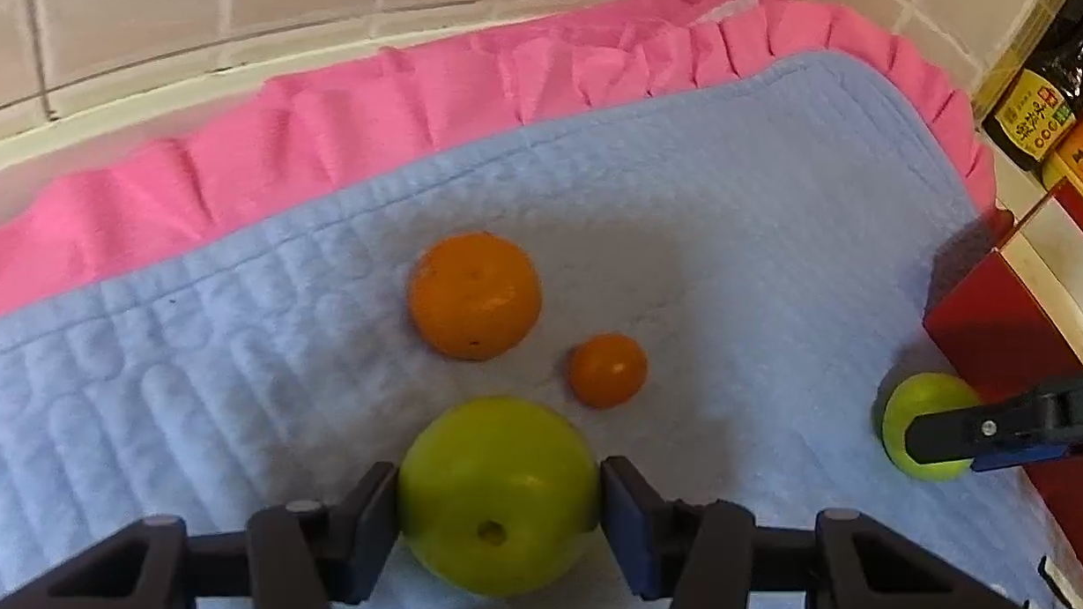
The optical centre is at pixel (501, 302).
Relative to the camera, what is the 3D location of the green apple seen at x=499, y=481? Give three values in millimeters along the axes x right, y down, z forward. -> 0, 34, 134
